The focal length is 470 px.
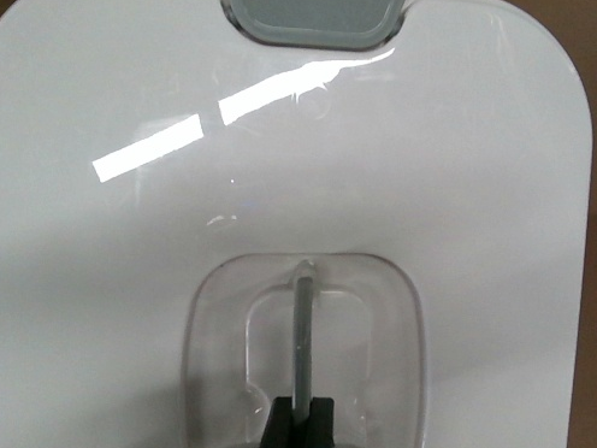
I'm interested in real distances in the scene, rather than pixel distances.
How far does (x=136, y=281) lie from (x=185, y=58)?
0.079 meters

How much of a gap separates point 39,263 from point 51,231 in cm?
1.2

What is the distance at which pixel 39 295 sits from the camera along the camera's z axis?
164 mm

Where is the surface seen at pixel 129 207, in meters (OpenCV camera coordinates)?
(-0.058, -0.005, 0.165)

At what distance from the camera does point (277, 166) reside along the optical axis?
0.167 m

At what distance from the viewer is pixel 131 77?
0.163 metres

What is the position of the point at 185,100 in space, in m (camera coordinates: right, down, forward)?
(-0.038, -0.042, 0.166)

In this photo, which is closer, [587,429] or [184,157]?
[184,157]

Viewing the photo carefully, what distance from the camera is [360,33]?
166mm

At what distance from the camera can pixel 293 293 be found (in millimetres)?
179

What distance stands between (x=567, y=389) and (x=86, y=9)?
8.97 inches

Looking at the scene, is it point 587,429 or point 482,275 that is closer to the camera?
point 482,275

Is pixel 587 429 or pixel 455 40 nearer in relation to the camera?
pixel 455 40

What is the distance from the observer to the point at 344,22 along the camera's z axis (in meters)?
0.165

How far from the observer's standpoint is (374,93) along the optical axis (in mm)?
170

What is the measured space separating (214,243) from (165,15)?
0.080 metres

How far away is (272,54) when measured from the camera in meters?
0.168

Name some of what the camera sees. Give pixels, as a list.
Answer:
- clear recessed handle [305,329]
